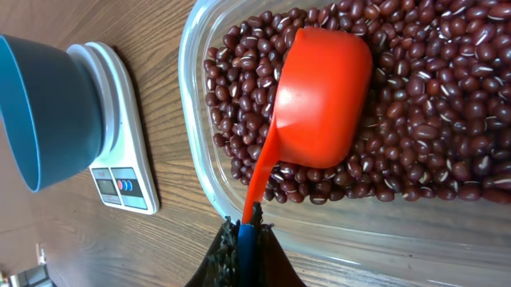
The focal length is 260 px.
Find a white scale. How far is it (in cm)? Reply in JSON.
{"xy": [120, 167], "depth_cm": 32.0}
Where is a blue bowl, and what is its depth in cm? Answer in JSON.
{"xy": [50, 110], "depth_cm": 23.1}
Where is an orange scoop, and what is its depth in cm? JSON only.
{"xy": [325, 76], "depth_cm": 9.7}
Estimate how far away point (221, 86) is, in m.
0.129
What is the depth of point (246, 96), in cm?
12.6
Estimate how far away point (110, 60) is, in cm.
28.9
